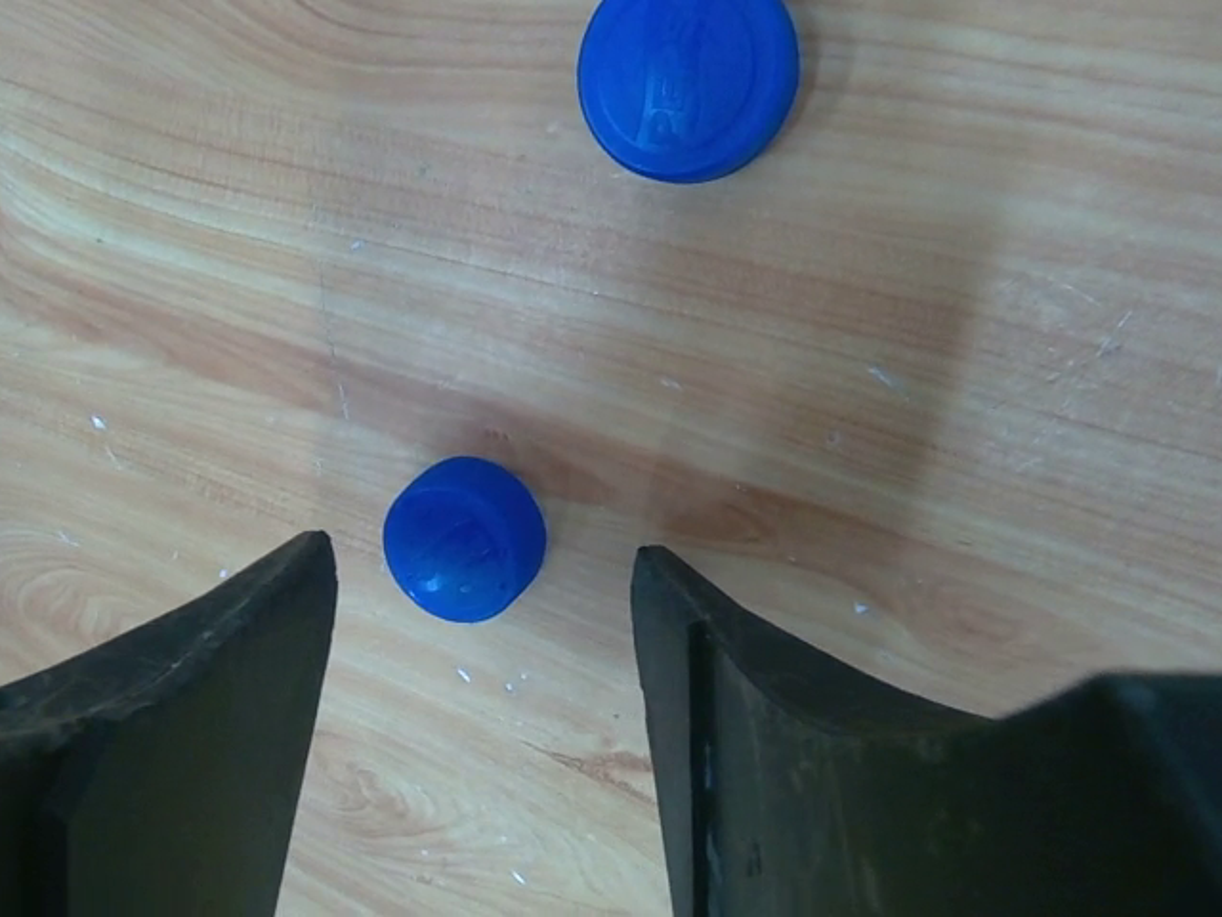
Prompt: Find the true width of the blue cap seen at (463, 535).
Response: 0.030 metres.

